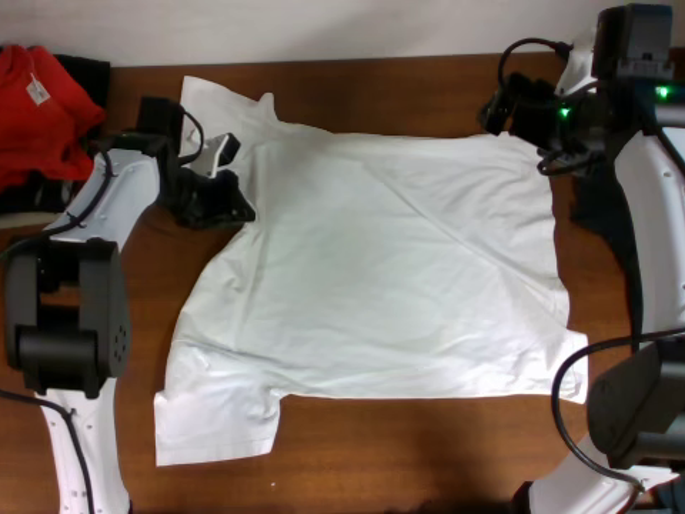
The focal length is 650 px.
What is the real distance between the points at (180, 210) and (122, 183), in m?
0.199
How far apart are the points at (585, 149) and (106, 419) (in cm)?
54.9
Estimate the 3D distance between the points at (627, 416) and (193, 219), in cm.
57.9
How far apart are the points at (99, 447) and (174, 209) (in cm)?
32.9
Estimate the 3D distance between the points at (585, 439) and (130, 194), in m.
0.484
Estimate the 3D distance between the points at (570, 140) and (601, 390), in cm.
27.1
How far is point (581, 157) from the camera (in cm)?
72.0
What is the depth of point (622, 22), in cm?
59.5
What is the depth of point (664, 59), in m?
0.580
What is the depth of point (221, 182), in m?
0.857
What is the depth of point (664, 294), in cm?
47.5
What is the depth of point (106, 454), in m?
0.635
